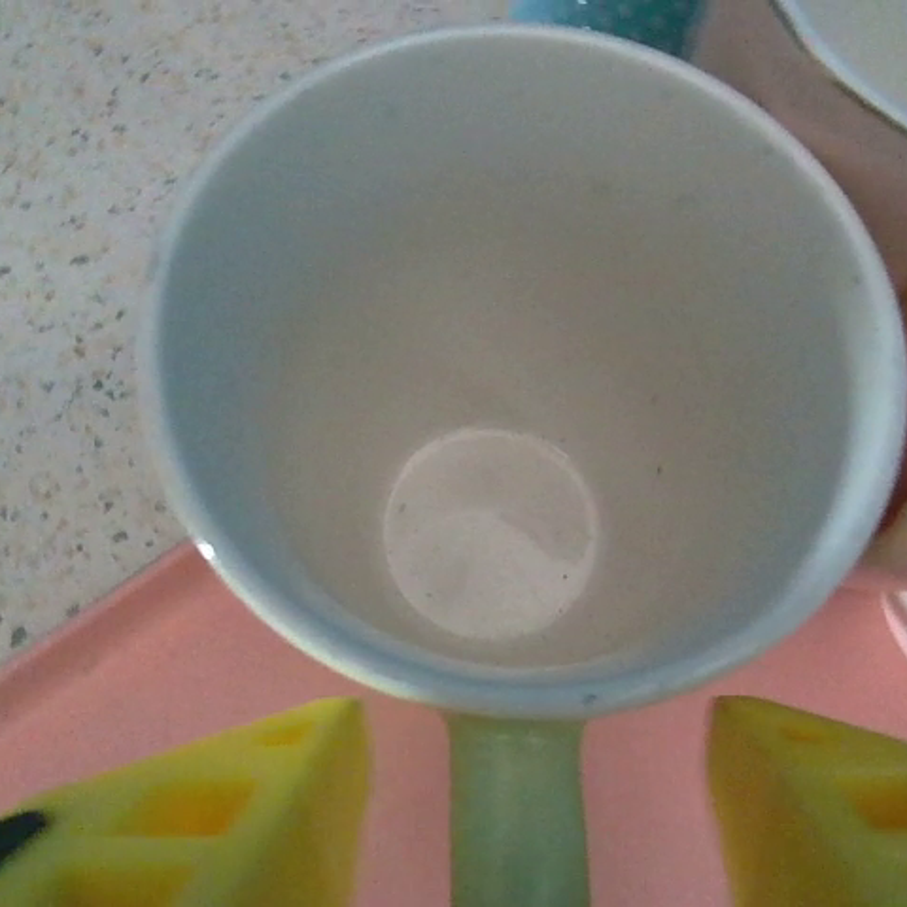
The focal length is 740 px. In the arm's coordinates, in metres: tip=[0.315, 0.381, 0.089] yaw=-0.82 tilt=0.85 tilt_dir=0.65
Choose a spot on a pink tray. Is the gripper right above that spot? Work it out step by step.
Pink tray: pixel (169, 662)
Spot straight below the gripper: (537, 735)
Offset right in the image ≈ -0.071 m
Offset up in the image ≈ 0.017 m
Image right, in the arm's axes = (cos(yaw), sin(yaw)) = (cos(-0.82), sin(-0.82)) = (0.682, -0.731)
Image up, in the arm's axes = (-sin(yaw), cos(yaw)) = (0.731, 0.682)
Move = offset right × image right + offset up × image up = -0.071 × (0.682, -0.731) + 0.017 × (0.731, 0.682) = (-0.036, 0.063) m
Goal = tip + move = (0.315, 0.381) + (-0.036, 0.063) = (0.279, 0.444) m
Length of the move = √((-0.036)² + 0.063²) = 0.073 m
Lined up (within 0.02 m)? 0.073 ≥ 0.02, so no
